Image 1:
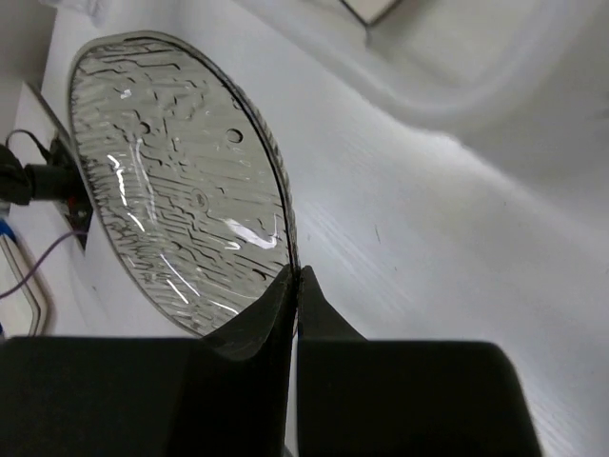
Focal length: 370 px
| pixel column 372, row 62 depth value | 31 cm |
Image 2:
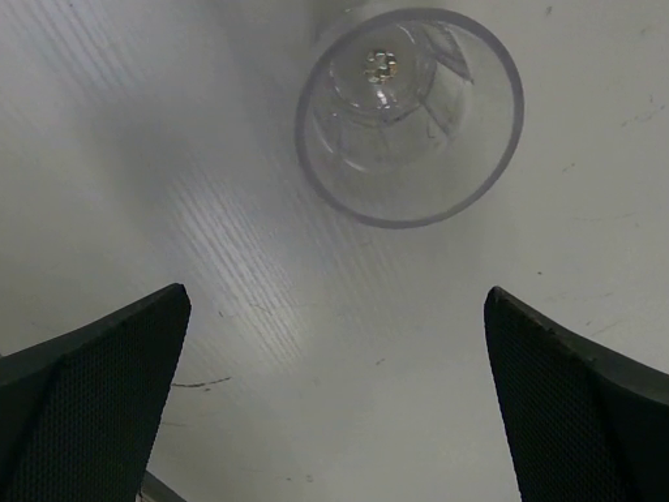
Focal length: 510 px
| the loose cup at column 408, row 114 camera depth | 21 cm |
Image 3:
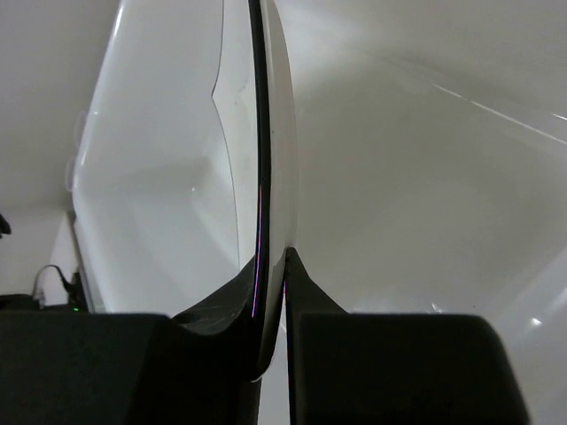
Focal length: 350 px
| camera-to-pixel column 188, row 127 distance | 37 cm |
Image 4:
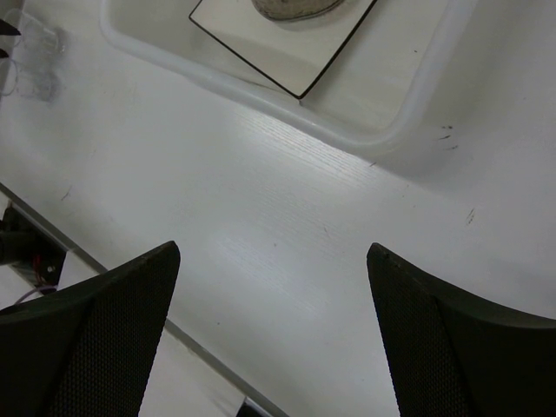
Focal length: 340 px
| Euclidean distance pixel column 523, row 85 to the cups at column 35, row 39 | 78 cm |
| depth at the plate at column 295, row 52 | 42 cm |
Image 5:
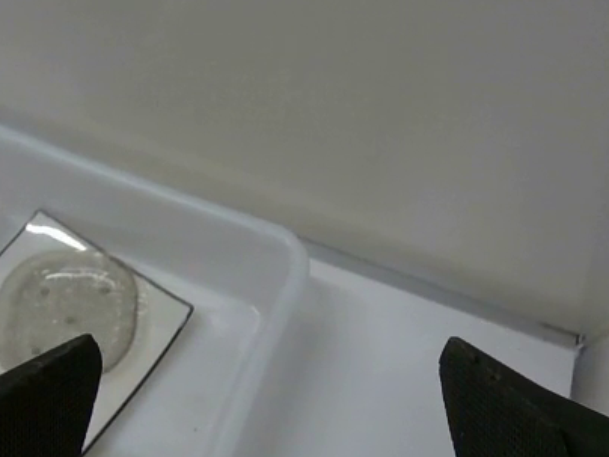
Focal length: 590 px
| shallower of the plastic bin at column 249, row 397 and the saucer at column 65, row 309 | The plastic bin |
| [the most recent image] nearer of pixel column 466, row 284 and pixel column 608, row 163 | Pixel column 608, row 163 |
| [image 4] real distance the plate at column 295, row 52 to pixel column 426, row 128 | 18 cm |
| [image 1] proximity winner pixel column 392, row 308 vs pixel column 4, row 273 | Pixel column 392, row 308 |
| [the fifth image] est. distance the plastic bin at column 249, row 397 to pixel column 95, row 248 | 27 cm |
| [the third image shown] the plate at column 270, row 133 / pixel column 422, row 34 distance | 18 cm |
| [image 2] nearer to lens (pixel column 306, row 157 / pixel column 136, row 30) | Pixel column 136, row 30 |
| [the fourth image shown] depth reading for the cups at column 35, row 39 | 62 cm |
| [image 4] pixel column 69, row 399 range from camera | 8 cm |
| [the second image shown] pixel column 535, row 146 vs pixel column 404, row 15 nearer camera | Pixel column 404, row 15 |
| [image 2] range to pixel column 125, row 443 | 11 cm |
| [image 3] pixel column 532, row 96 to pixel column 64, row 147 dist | 87 cm |
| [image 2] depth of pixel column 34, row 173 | 21 cm |
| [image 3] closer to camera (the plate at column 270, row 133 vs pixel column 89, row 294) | The plate at column 270, row 133 |
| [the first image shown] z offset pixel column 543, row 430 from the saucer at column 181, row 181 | 9 cm |
